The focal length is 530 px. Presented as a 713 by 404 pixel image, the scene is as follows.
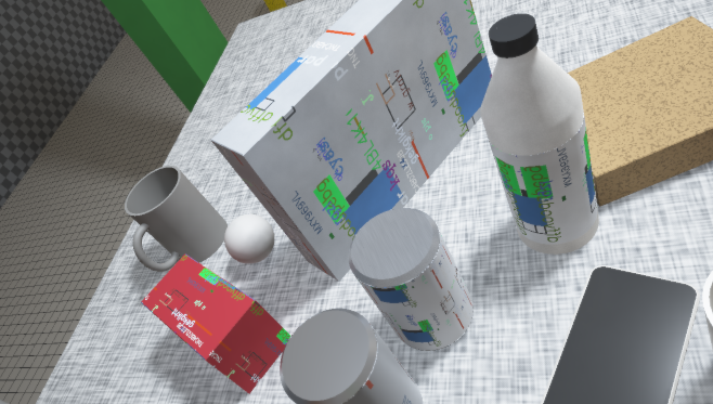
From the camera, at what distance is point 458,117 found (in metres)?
0.59

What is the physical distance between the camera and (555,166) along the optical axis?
39.2 cm

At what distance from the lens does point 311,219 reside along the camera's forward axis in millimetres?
491

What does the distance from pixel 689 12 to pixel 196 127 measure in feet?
2.32

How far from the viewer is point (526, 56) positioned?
352 millimetres

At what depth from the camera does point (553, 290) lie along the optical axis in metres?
0.45

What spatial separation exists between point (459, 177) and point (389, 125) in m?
0.11

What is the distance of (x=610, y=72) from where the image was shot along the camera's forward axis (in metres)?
0.53

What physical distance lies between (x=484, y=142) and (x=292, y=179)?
24.4 centimetres

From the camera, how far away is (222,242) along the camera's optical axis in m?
0.66

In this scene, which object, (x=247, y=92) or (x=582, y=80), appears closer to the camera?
(x=582, y=80)

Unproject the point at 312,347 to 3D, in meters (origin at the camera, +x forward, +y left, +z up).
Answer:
(0.370, 0.031, -0.101)

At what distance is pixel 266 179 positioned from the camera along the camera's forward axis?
442 mm

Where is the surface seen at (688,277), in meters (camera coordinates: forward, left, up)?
(0.412, -0.252, -0.058)

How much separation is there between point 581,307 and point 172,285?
377 mm

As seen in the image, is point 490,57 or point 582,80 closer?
point 582,80
